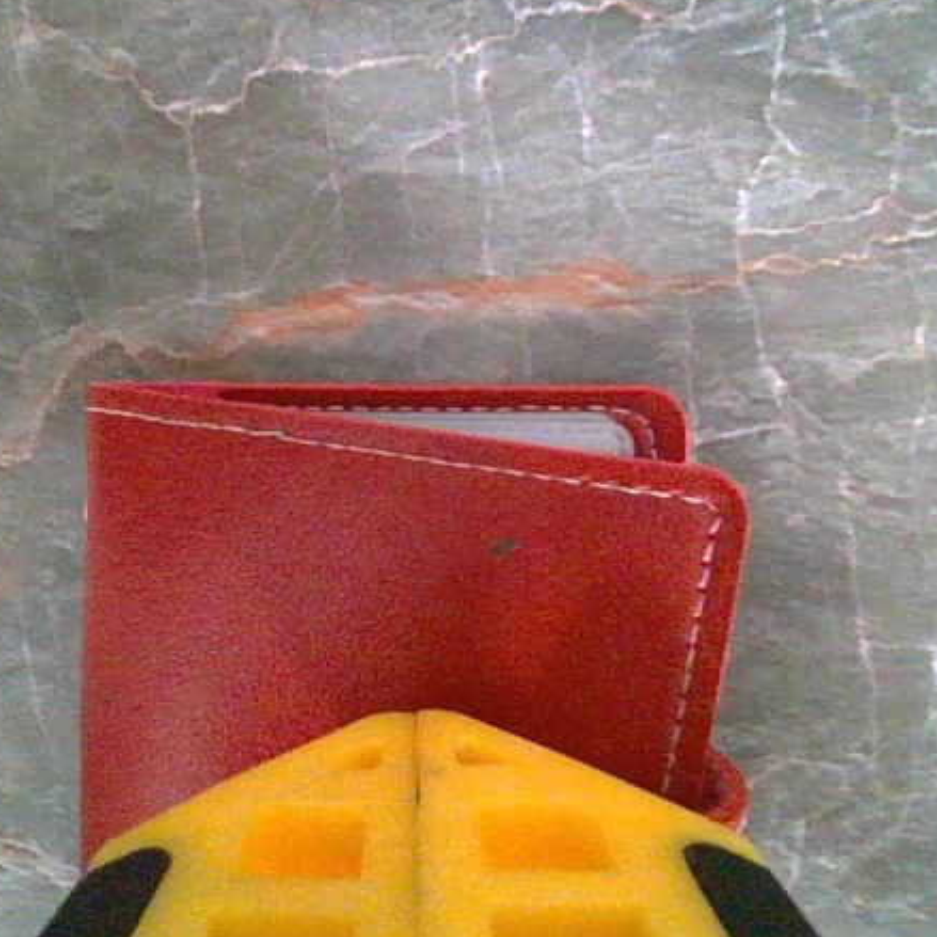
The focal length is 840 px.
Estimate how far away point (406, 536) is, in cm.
9.0
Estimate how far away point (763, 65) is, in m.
0.09
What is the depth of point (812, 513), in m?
0.10
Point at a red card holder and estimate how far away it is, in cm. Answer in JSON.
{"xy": [310, 562], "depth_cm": 9.3}
